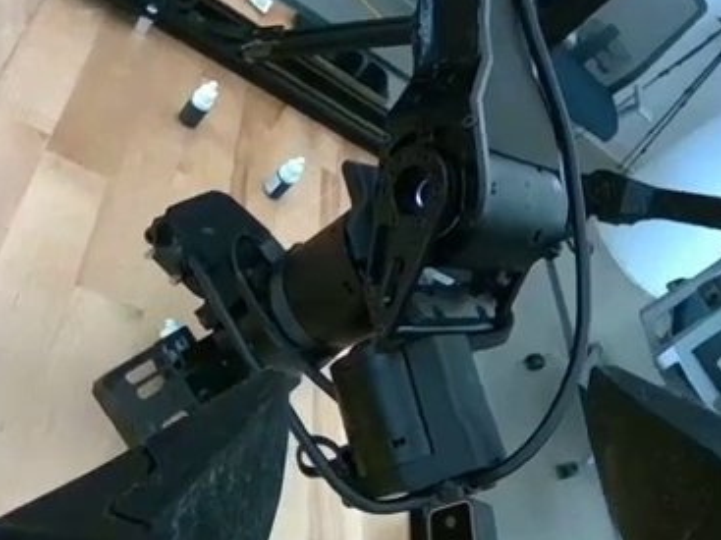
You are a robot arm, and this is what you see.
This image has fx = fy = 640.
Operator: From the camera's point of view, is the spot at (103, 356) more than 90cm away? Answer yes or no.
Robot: no
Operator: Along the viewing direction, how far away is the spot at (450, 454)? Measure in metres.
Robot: 0.258m
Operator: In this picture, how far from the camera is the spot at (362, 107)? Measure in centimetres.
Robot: 76.5cm
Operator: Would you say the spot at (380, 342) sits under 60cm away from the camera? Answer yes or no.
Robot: yes
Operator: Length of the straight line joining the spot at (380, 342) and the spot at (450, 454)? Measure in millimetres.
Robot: 54mm
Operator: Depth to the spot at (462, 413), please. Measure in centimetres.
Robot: 26.3cm
